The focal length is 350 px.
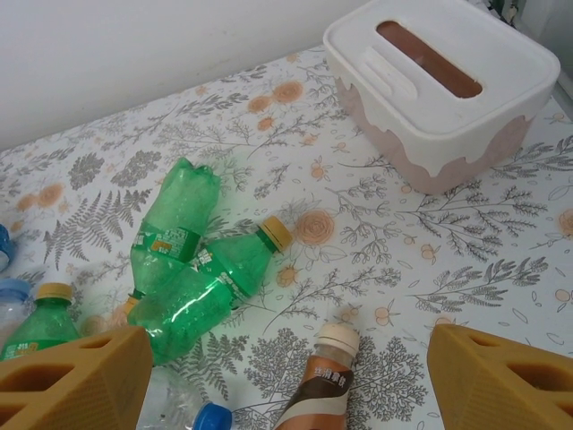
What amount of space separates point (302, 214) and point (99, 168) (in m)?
0.310

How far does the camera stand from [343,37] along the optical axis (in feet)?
1.131

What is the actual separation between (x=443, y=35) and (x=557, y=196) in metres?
0.172

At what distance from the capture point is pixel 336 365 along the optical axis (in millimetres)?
253

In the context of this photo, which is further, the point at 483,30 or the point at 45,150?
the point at 45,150

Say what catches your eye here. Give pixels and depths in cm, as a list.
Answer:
- cream cap (338, 338): 26.5 cm

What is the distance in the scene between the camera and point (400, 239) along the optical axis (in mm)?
321

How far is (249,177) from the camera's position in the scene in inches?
15.95

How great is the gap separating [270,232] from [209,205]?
8.1 centimetres

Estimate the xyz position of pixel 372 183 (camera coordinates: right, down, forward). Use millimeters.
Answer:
(86, -31, 356)

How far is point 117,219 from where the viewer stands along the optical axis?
431 millimetres

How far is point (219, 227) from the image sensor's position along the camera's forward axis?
38.3cm

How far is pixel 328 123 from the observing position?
0.411 meters

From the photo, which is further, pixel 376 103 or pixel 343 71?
pixel 343 71

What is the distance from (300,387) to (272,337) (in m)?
0.064

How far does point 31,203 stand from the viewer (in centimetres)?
49.3

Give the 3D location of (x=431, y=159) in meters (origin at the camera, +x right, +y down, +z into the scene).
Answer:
(0.113, -0.043, 0.276)

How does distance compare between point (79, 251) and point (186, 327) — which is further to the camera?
point (79, 251)
